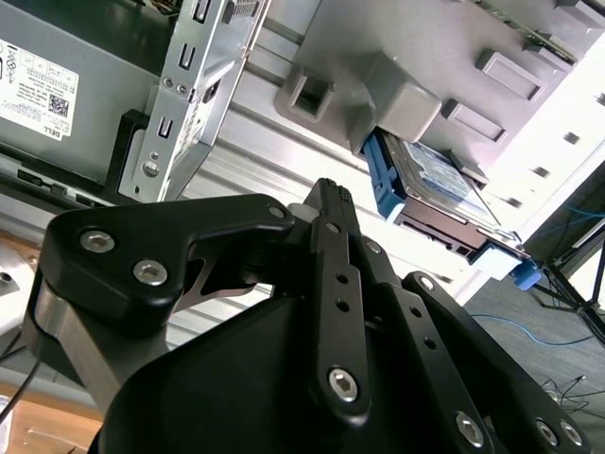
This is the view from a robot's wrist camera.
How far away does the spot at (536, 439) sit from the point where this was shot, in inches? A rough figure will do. 3in
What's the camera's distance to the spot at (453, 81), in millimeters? 328mm
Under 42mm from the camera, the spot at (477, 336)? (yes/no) No
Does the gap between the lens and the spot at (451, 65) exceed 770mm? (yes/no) No
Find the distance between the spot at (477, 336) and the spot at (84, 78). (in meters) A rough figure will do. 0.22m
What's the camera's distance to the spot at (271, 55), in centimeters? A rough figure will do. 33cm
